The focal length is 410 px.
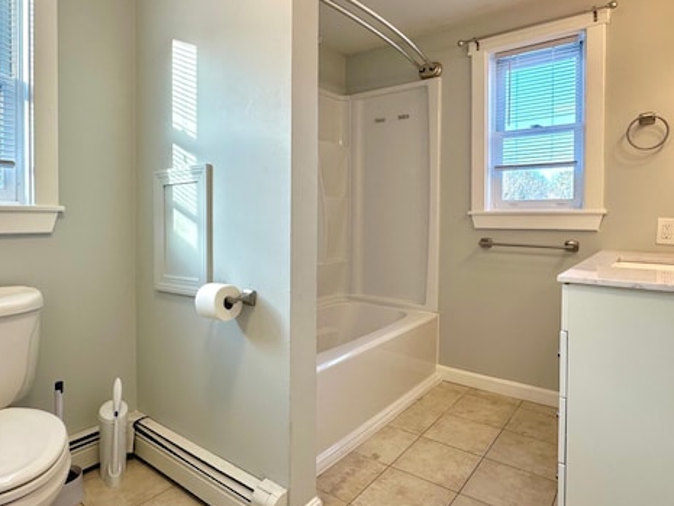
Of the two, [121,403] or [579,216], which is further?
[579,216]

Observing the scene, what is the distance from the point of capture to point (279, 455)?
4.61ft

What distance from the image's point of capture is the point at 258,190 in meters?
1.39

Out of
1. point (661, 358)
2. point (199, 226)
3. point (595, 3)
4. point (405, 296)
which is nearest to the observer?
point (661, 358)

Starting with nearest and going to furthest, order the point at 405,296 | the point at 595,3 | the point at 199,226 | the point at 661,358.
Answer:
1. the point at 661,358
2. the point at 199,226
3. the point at 595,3
4. the point at 405,296

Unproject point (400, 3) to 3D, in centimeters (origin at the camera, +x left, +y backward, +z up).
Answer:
(-37, -228, 145)

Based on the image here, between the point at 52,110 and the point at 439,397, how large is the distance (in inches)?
96.6

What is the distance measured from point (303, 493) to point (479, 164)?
6.53ft

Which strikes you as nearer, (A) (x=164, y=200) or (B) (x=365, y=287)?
(A) (x=164, y=200)

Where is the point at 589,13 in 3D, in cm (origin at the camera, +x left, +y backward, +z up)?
(-134, -209, 127)

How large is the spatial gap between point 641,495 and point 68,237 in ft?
6.89

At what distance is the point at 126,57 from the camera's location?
1.81m

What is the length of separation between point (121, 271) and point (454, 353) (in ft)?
6.68

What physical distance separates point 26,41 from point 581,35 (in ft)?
8.63

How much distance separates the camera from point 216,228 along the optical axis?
154cm

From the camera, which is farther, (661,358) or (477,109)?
(477,109)

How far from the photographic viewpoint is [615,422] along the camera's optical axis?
3.66 ft

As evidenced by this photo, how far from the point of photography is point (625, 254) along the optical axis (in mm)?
2023

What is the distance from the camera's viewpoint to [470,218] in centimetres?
259

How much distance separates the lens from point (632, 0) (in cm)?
199

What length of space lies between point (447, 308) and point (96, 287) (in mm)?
2025

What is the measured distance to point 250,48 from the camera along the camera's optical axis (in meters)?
1.38

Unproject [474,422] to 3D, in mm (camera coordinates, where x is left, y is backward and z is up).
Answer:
(-730, -2242, -891)
